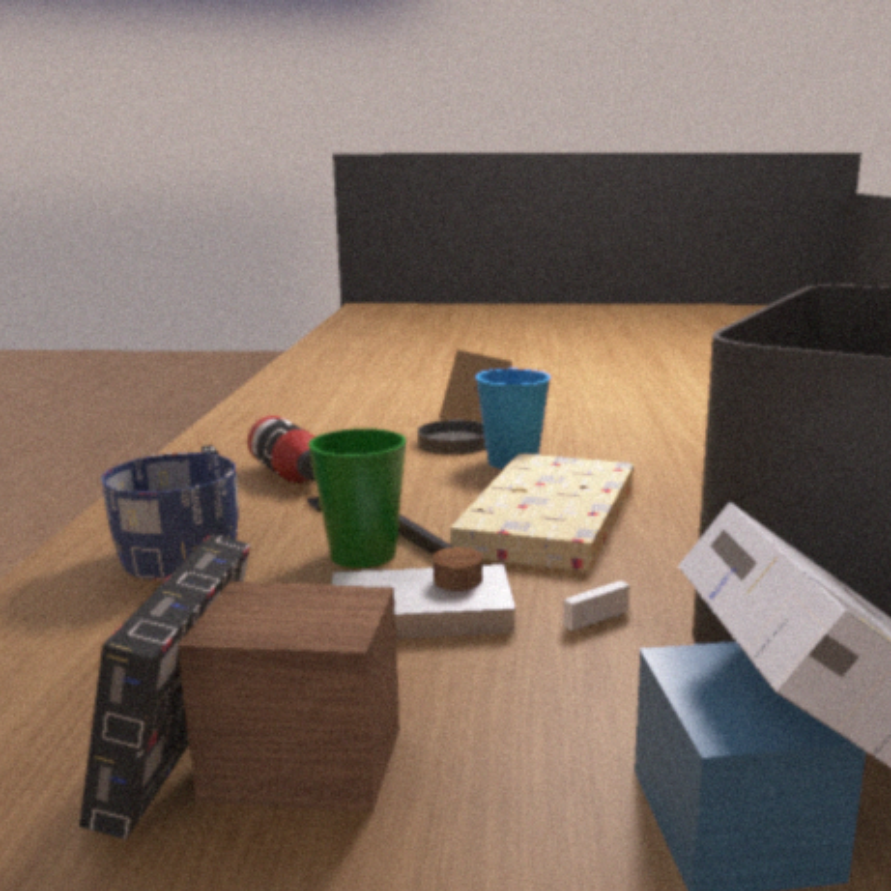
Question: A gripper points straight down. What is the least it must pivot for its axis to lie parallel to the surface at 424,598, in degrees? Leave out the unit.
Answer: 90

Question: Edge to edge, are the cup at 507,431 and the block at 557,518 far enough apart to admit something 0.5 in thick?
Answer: Yes

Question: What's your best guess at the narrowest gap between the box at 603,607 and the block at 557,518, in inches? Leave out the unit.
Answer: 2.6

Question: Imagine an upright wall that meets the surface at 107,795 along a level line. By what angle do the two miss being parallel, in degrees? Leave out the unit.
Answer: 0

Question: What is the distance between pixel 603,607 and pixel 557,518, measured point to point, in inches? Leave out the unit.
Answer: 5.7

